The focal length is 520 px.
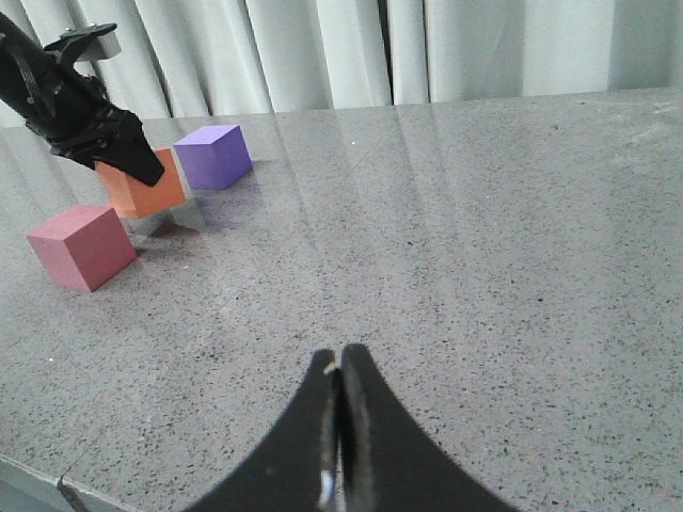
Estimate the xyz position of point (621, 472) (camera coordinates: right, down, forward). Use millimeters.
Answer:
(132, 106, 247)

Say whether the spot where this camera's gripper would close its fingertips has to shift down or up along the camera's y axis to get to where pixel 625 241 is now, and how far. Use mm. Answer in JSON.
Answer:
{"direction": "up", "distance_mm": 33}

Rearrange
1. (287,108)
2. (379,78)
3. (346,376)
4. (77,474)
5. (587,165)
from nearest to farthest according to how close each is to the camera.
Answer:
(346,376)
(77,474)
(587,165)
(379,78)
(287,108)

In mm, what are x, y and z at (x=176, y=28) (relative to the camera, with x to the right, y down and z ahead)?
(-268, -358, 881)

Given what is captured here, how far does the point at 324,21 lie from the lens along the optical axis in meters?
0.755

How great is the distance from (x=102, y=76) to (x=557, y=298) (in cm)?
95.3

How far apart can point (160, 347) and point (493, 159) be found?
0.373 metres

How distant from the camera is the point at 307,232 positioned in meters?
0.506

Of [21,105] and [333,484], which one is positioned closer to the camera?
[333,484]

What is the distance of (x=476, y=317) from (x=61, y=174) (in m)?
0.735

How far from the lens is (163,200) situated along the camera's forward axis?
565 mm

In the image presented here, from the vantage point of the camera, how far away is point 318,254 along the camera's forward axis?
0.468 meters

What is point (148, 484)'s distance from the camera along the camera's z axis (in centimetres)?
29.9

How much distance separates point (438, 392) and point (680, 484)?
12.1 cm

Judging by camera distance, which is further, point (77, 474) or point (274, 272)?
point (274, 272)

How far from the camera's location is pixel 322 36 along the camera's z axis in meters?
0.775

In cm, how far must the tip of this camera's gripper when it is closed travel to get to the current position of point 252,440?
21.7

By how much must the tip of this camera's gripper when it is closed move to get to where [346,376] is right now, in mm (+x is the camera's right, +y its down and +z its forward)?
(-1, -7, -19)

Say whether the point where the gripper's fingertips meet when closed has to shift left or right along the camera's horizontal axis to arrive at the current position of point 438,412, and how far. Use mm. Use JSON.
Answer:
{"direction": "right", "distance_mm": 53}

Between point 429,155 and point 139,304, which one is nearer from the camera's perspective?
point 139,304

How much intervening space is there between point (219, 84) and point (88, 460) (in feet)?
2.375

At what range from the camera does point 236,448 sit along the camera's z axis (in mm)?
307

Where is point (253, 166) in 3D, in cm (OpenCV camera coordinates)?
(-11.0, -10.0, 68.1)

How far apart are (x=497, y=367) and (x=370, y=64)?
548 millimetres

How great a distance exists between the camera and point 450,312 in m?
0.366

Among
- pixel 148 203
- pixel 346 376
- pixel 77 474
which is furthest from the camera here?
pixel 148 203

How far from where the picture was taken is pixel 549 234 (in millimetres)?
418
